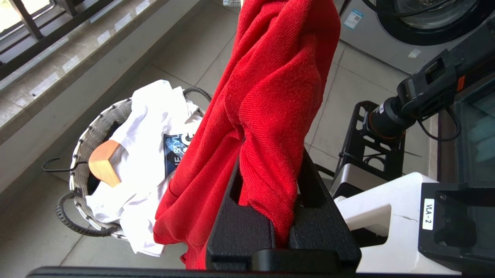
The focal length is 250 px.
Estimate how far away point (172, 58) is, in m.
1.192
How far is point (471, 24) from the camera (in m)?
1.061
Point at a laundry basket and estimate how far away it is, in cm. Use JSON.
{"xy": [116, 113], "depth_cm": 66.3}
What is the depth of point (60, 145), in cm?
86.4
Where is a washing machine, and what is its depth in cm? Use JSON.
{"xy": [396, 48], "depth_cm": 135.3}
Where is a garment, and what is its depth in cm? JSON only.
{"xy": [122, 204], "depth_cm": 55.2}
